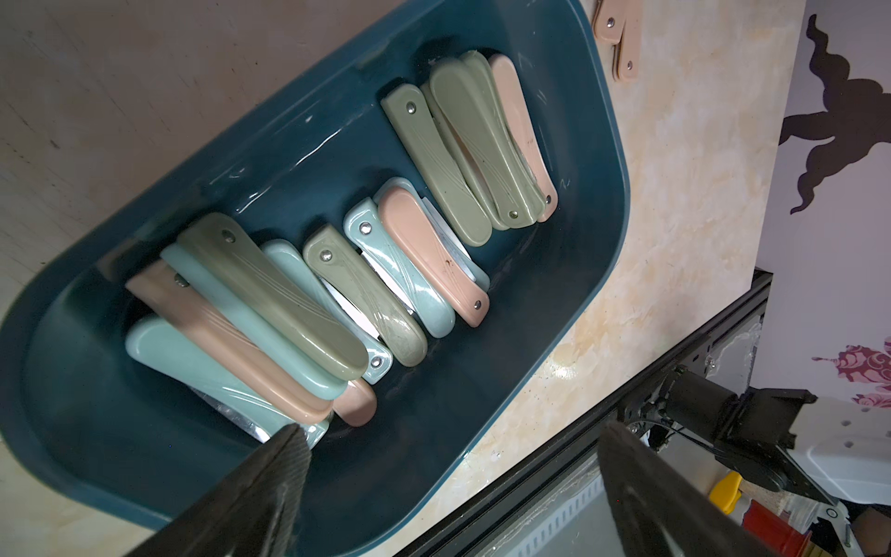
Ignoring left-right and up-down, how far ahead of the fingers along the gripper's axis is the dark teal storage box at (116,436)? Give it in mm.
roughly 7 mm
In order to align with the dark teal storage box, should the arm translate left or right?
left
